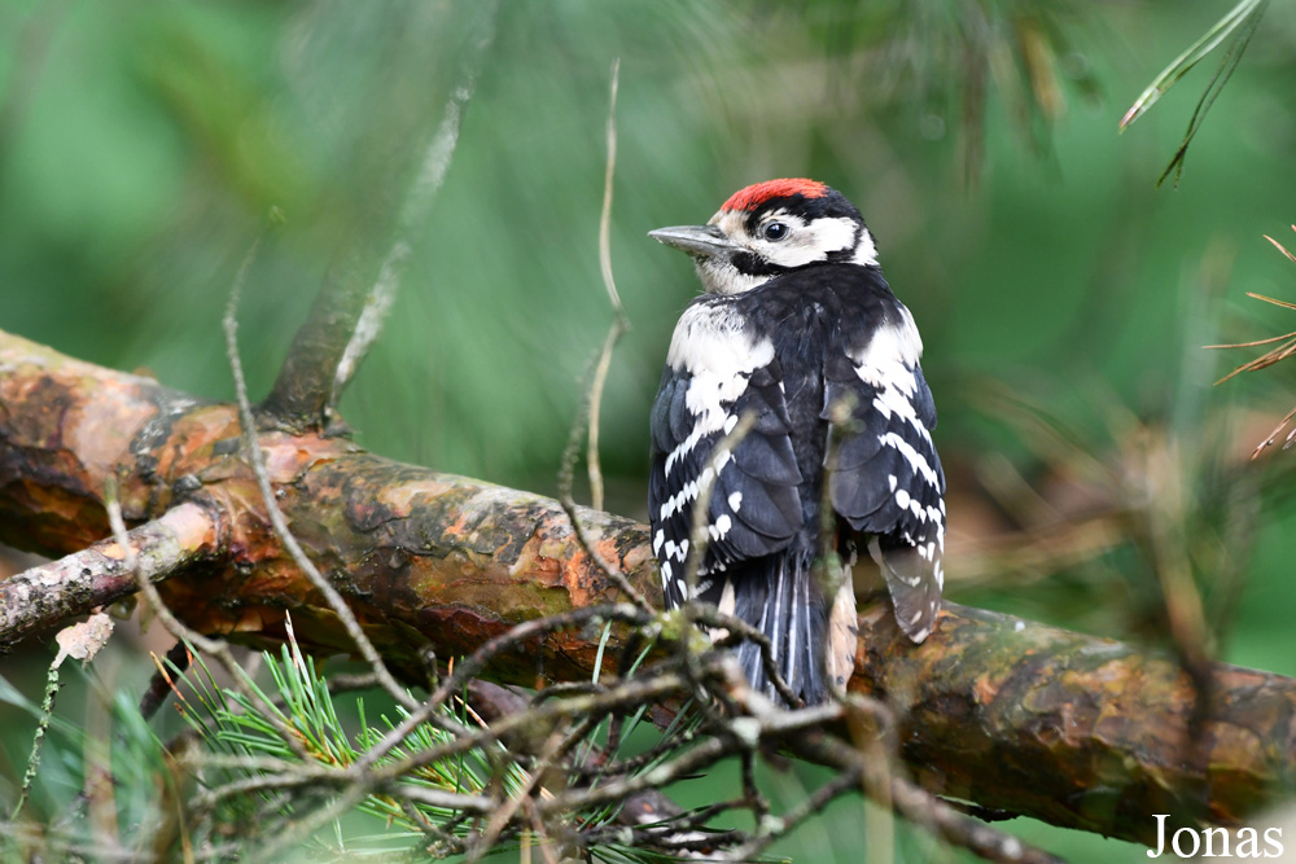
**Please tell me whether point <18, 174> or point <763, 469> is farther from the camera.**
Point <18, 174>.

**Give me the range from the camera to the great spotted woodpecker @ <800, 437>. Answer in cm. Roughly is fine.**
55 cm.

**Tell me how far into the scene point <209, 465> sits, measured from the camera. Answer in cm. Roughly is fine.**
58 cm.

**is point <548, 570> further away than 110 cm from cam
Yes or no?**
No.

